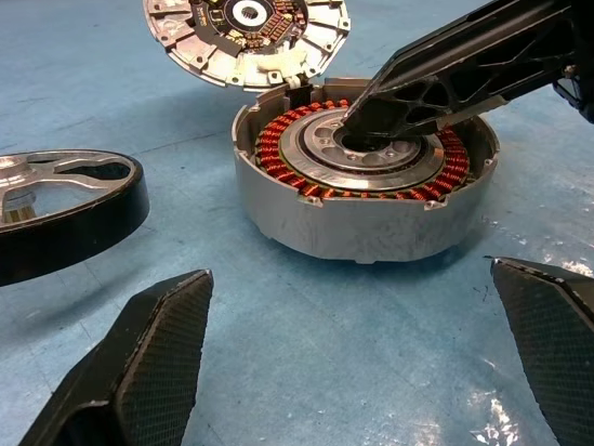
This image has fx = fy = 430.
| lens-to-point at (10, 345) distance | 13 centimeters |
| measured depth of the point at (227, 422) | 11 centimeters |
| camera depth of the point at (519, 194) | 19 centimeters |
